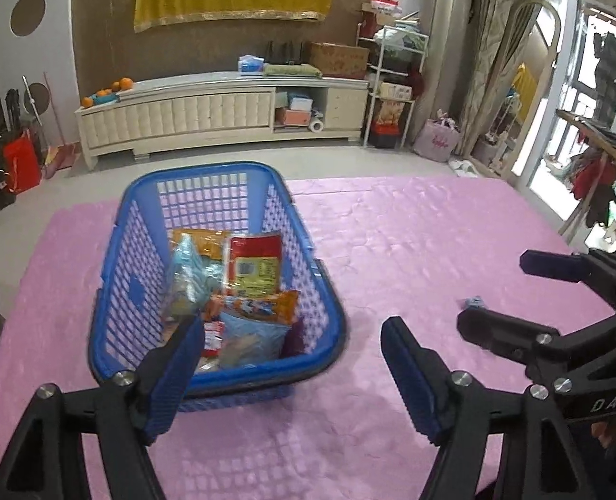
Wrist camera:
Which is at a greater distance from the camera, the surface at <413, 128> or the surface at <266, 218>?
surface at <413, 128>
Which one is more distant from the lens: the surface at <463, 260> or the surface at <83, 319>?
surface at <463, 260>
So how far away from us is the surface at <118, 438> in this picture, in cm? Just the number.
4.7
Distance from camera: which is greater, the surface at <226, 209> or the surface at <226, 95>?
surface at <226, 95>
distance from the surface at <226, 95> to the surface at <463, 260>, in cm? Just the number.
136.4
